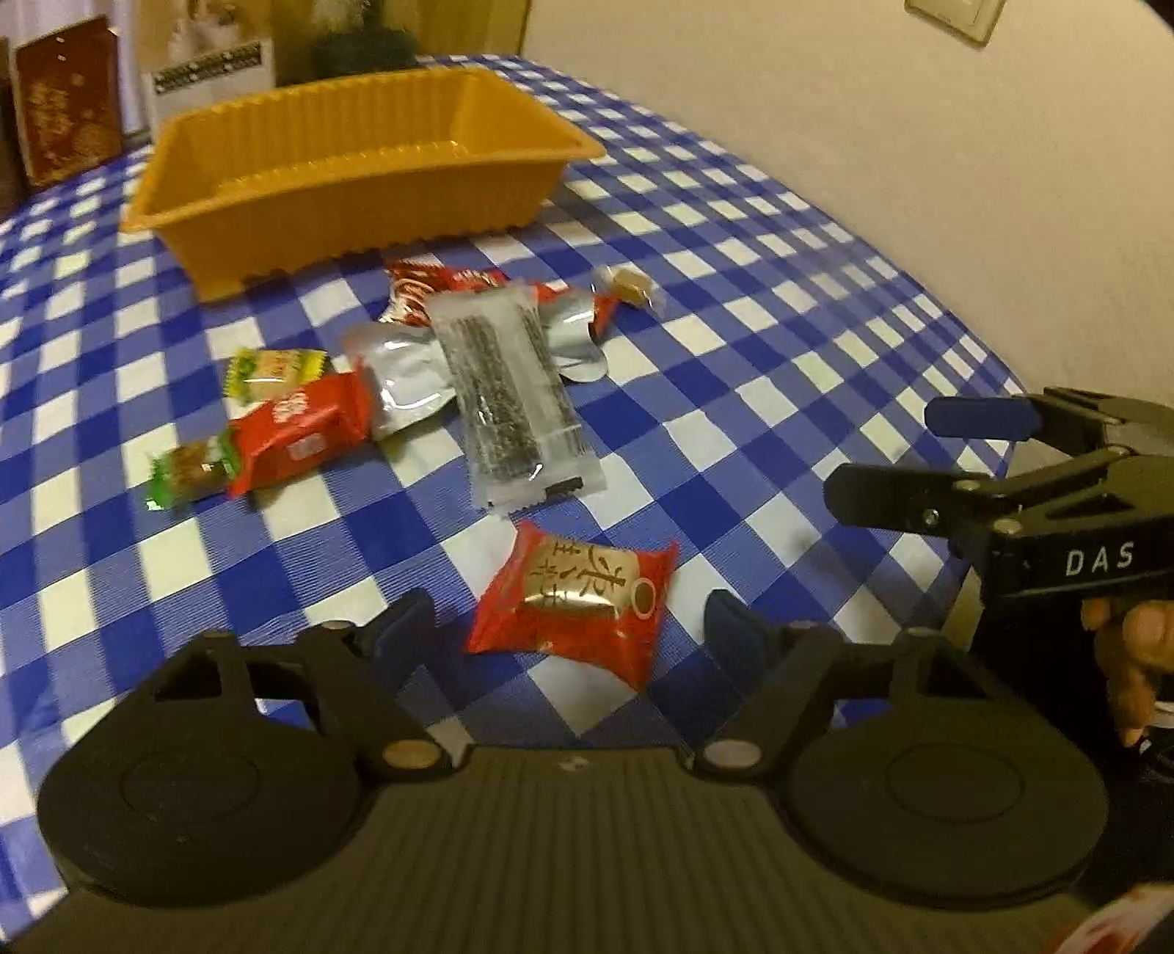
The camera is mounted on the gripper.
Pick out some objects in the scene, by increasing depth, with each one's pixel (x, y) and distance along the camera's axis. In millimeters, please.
1. red snack packet: [602, 606]; 154 mm
2. green candy wrapper: [194, 471]; 169 mm
3. red snack packet: [293, 434]; 176 mm
4. clear plastic snack packet: [527, 444]; 195 mm
5. yellow candy wrapper: [252, 375]; 206 mm
6. orange plastic basket: [290, 179]; 212 mm
7. silver foil packet: [404, 368]; 212 mm
8. clear plastic snack packet: [403, 367]; 212 mm
9. red snack packet: [412, 282]; 252 mm
10. clear plastic snack packet: [628, 284]; 289 mm

